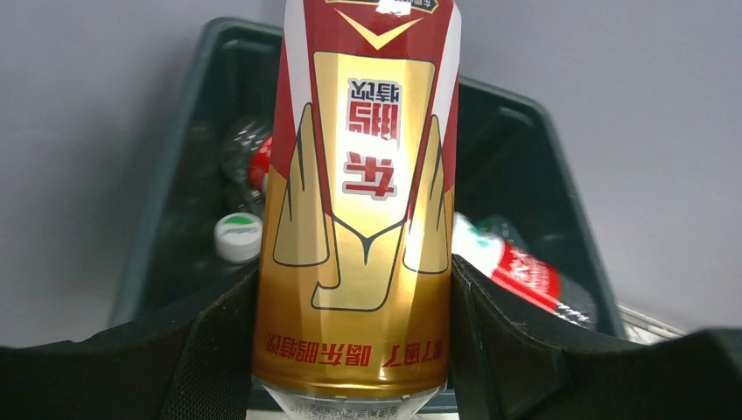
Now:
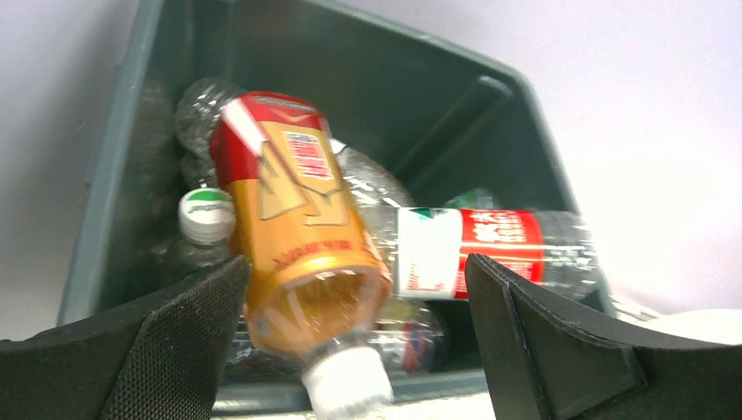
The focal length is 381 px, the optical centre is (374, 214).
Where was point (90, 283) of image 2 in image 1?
[135, 292]
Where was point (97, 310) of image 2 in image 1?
[139, 313]
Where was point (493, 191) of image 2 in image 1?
[512, 220]
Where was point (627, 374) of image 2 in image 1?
on the gripper
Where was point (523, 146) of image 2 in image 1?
[543, 175]
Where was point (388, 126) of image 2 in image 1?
hidden
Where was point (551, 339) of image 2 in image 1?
on the gripper
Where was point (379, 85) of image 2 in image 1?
hidden
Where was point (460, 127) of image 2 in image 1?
[484, 155]
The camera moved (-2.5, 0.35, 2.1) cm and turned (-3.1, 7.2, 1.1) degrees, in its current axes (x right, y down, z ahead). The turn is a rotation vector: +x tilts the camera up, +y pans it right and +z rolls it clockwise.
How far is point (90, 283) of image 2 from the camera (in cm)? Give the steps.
Match in image 1: (135, 292)
Lens distortion: small
Without the rotation = (135, 292) rotated by (3.1, -7.2, -1.1) degrees = (67, 282)
Disparity in x = 67 - 90 = -23 px
Pixels from centre = 67 - 374 = -307 px
Depth = (focal length * move right - pixels from centre * move ahead) / disparity = (381 * (-2.5) - (-307) * 2.1) / (-23) = (-952.5 - (-644.7)) / (-23) = -307.8 / (-23) = 13.4 cm
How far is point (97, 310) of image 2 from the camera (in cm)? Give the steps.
Match in image 1: (139, 313)
Lens distortion: small
Without the rotation = (139, 313) rotated by (3.1, -7.2, -1.1) degrees = (73, 305)
Disparity in x = 73 - 97 = -24 px
Pixels from centre = 73 - 374 = -301 px
Depth = (focal length * move right - pixels from centre * move ahead) / disparity = (381 * (-2.5) - (-301) * 2.1) / (-24) = (-952.5 - (-632.1)) / (-24) = -320.4 / (-24) = 13.3 cm
